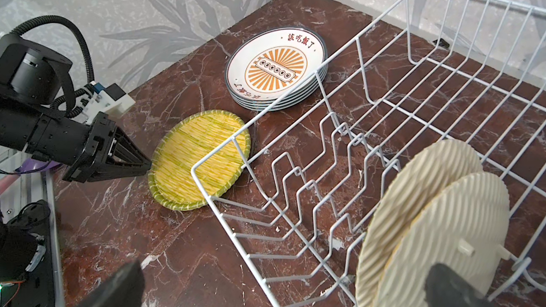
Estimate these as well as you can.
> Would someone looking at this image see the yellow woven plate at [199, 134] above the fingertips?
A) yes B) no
A
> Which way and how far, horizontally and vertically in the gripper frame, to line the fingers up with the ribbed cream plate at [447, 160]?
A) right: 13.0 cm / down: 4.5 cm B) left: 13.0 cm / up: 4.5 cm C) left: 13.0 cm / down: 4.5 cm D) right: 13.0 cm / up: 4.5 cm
A
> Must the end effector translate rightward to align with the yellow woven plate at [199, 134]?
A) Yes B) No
B
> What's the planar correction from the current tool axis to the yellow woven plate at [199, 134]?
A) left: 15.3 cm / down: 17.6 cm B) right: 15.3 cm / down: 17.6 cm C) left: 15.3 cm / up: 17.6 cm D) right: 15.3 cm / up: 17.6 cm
A
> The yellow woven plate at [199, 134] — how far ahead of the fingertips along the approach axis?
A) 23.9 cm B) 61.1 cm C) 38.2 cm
C
